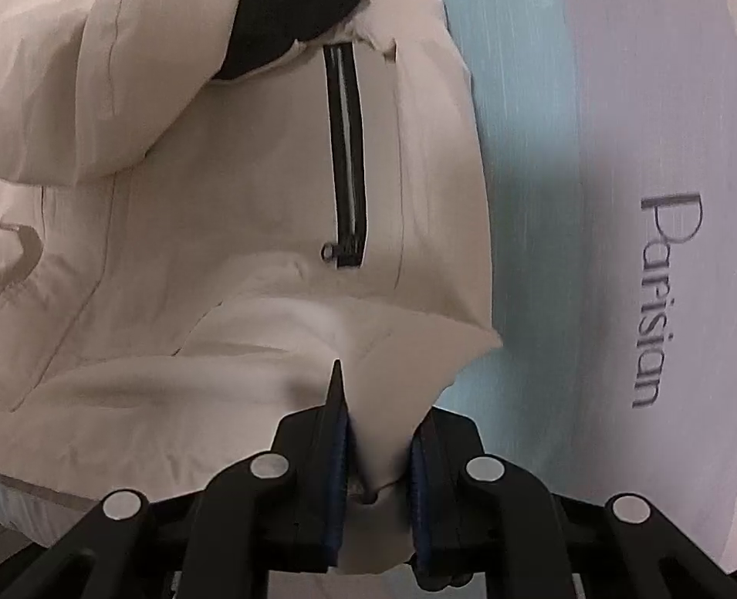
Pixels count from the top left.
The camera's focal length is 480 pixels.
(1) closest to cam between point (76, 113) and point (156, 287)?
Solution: point (76, 113)
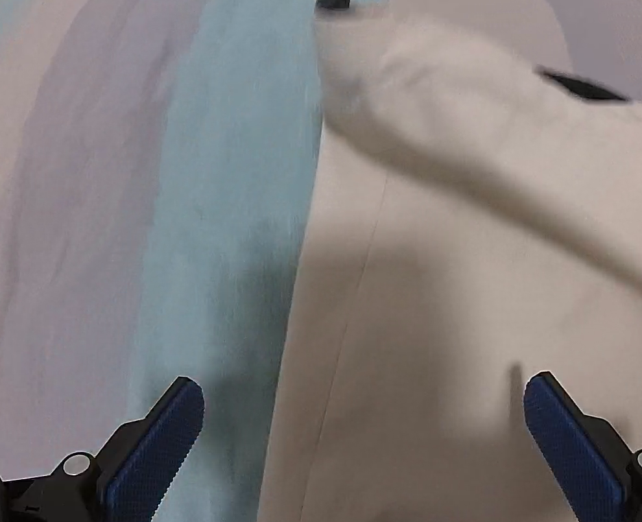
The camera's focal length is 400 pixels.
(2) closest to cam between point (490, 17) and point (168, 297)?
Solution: point (168, 297)
